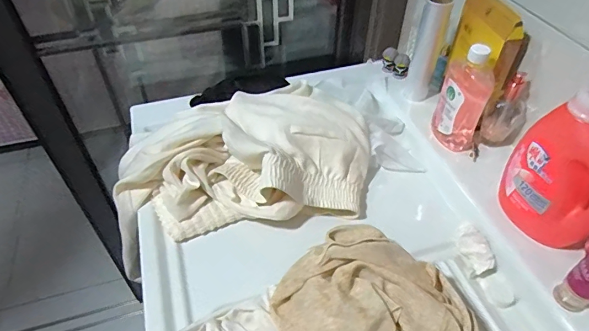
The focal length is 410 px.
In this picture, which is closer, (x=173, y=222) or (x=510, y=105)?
(x=173, y=222)

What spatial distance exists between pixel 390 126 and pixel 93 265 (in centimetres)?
129.1

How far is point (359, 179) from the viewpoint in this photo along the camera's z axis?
66.6cm

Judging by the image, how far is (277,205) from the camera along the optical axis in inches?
23.68

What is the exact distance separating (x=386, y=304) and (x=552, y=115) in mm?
326

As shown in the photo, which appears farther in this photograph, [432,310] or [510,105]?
[510,105]

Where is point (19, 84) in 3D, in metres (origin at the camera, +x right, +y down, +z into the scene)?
(-0.459, -0.136, 0.677)

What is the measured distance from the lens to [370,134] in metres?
0.733

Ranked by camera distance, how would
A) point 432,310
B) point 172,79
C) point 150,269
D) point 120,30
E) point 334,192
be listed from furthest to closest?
point 172,79 > point 120,30 > point 334,192 > point 150,269 > point 432,310

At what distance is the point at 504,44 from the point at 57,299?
157.7 cm

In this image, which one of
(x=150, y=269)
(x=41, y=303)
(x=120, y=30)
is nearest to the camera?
(x=150, y=269)

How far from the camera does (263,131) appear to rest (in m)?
0.642

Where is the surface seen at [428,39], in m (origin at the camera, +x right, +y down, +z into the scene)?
(0.241, -0.225, 0.728)

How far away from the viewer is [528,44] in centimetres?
63.0

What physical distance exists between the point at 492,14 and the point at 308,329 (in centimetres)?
55.1

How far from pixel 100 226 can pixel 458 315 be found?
0.931 m

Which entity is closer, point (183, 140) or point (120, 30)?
point (183, 140)

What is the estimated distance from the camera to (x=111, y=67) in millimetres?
817

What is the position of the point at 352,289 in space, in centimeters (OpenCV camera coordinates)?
(6.6, 14.2, 46.4)

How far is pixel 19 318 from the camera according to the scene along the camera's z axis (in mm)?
1394

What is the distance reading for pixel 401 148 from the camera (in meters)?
0.744

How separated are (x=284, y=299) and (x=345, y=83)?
1.610 ft

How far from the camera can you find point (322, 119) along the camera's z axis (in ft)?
2.248
